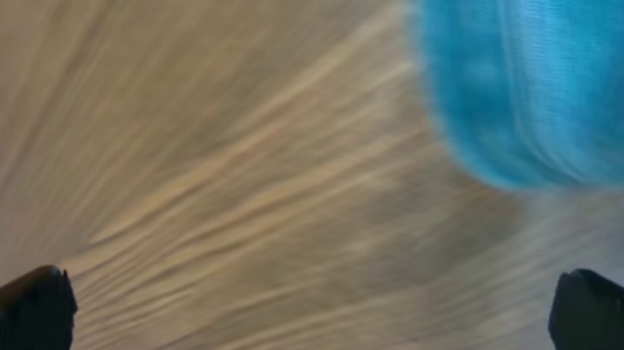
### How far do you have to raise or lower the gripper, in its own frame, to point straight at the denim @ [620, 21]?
3.3 cm up

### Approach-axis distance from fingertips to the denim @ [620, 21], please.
around 7.0 cm

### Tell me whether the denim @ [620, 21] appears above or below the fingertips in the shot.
above

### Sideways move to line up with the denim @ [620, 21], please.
8.6 cm to the right

